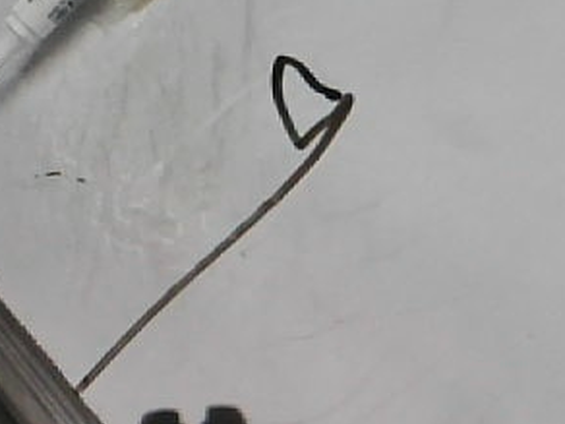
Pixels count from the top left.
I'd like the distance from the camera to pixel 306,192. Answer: 28.8 centimeters.
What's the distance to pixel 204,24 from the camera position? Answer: 32.0 centimeters.
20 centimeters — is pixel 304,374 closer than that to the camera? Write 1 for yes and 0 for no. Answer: 0
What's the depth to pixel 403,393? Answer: 26.1 centimeters.
